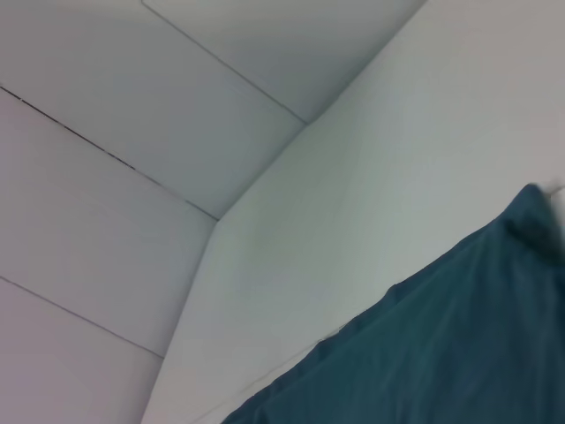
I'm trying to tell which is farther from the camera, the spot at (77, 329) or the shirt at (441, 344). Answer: The spot at (77, 329) is further.
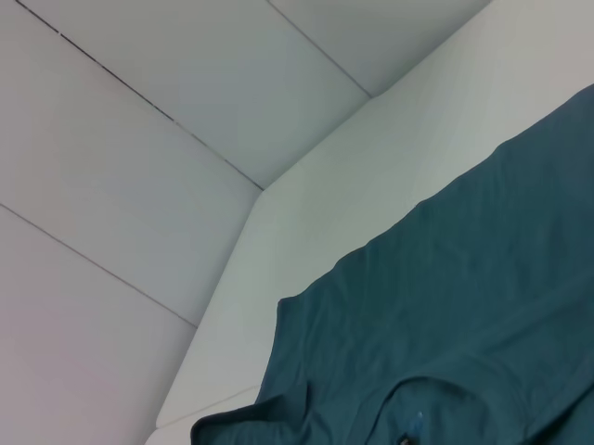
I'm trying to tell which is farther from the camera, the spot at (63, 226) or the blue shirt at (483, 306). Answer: The spot at (63, 226) is further.
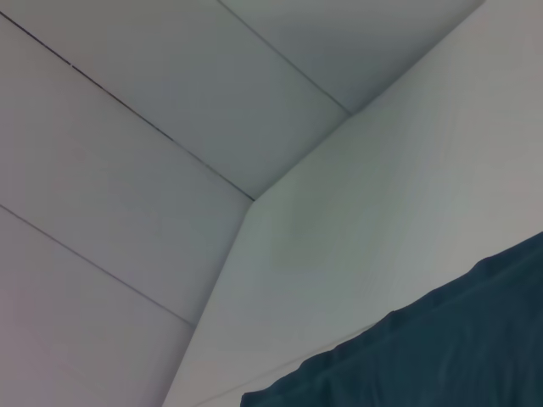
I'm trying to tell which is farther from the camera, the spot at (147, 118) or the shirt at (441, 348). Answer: The spot at (147, 118) is further.
